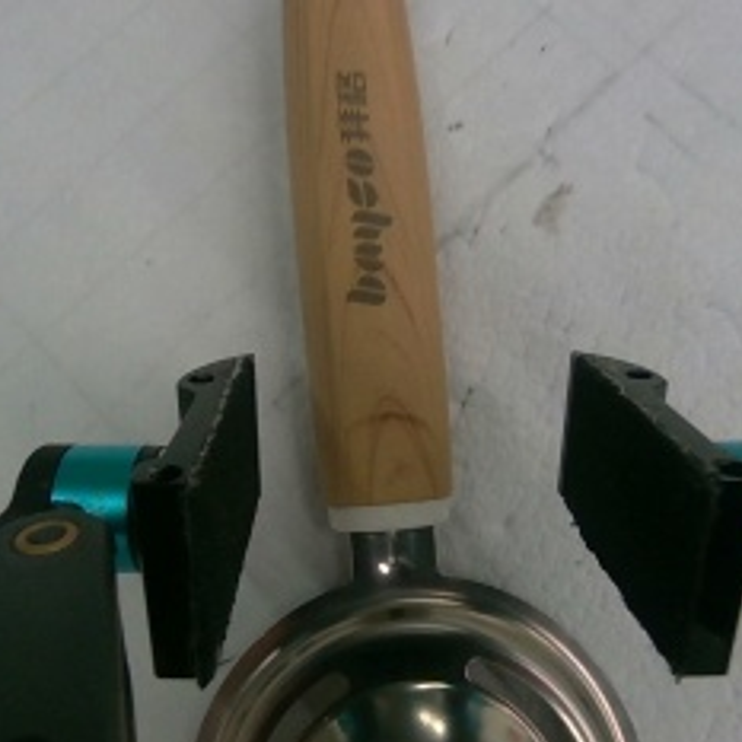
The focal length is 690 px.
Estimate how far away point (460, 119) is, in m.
0.133
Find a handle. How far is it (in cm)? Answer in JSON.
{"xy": [358, 141], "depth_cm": 10.8}
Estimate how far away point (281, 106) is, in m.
0.135
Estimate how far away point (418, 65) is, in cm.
13.6
